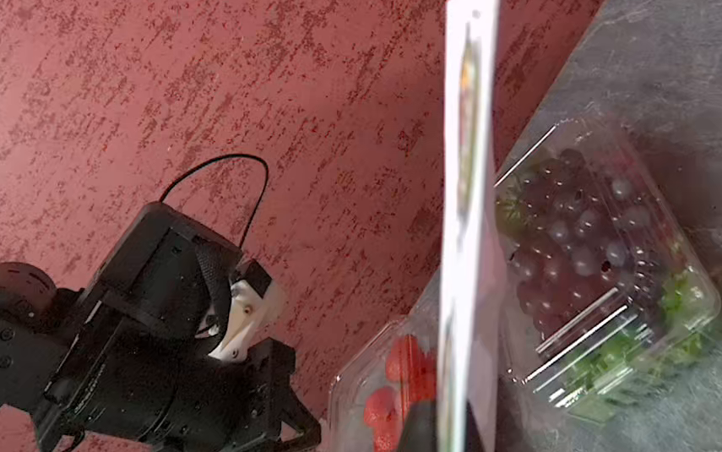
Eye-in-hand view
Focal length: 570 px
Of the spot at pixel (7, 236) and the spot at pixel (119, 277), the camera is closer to the spot at pixel (119, 277).
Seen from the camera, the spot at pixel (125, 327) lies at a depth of 0.375 m.
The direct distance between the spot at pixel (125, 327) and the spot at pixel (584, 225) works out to 0.305 m.
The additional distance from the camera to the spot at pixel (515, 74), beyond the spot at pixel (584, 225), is 0.258 m.
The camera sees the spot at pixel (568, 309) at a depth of 0.400 m.
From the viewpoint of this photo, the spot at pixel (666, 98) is 0.478 m away.
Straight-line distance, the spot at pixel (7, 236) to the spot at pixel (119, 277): 0.308 m.
